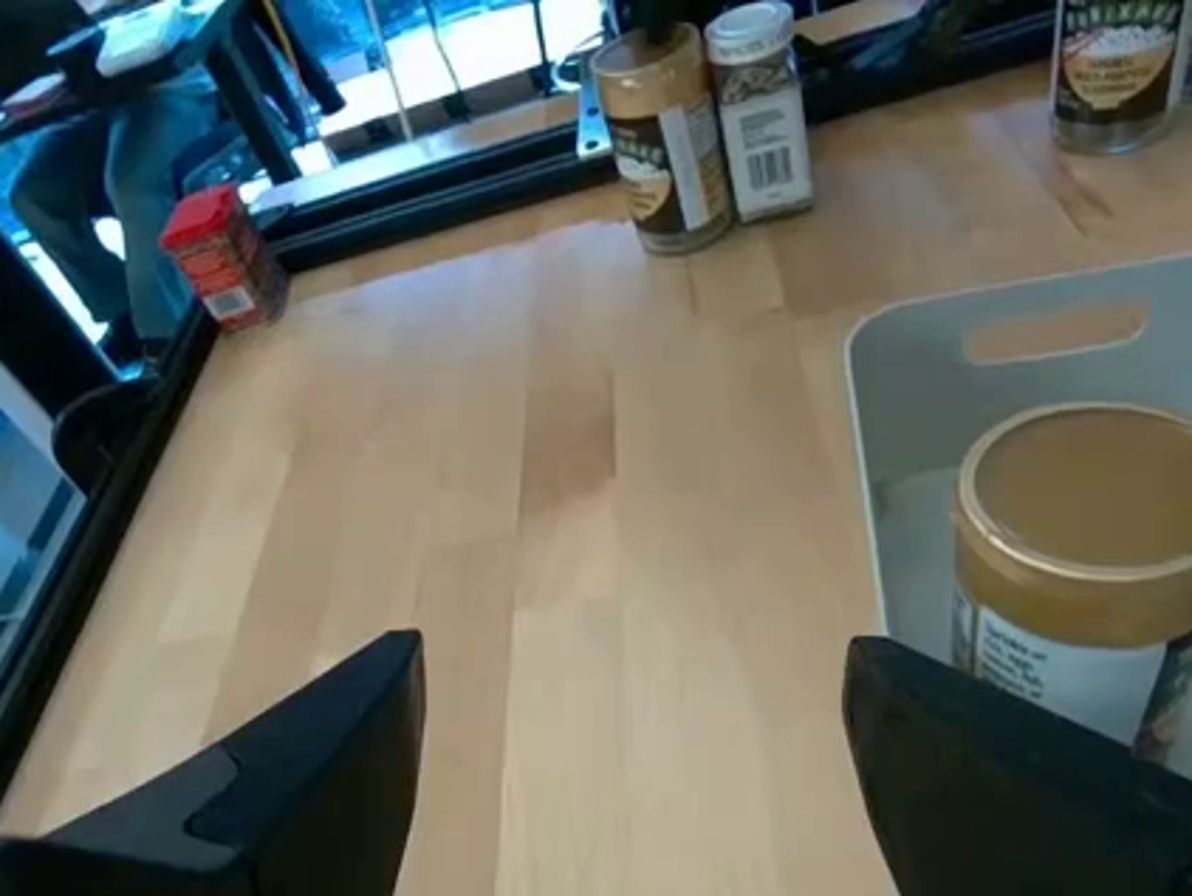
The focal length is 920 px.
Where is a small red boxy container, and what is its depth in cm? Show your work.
Location: (216, 244)
Edges: (189, 200), (258, 323)
Size in pixels = √((258 − 189)² + (323 − 200)²) = 141 px
Real size ≈ 9.2 cm
Distance from the camera = focal length × real size ÷ size in pixels = 920 × 9.2 ÷ 141 = 60.0 cm
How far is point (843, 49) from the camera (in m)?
0.60
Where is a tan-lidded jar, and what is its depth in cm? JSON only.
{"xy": [1105, 504], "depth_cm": 20.3}
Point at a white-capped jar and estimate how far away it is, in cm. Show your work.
Location: (766, 69)
Edges: (720, 115), (801, 105)
Size in pixels = √((801 − 720)² + (115 − 105)²) = 82 px
Real size ≈ 4.2 cm
Distance from the camera = focal length × real size ÷ size in pixels = 920 × 4.2 ÷ 82 = 47.1 cm
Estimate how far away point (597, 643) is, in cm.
36.2
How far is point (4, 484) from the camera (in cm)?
246.2
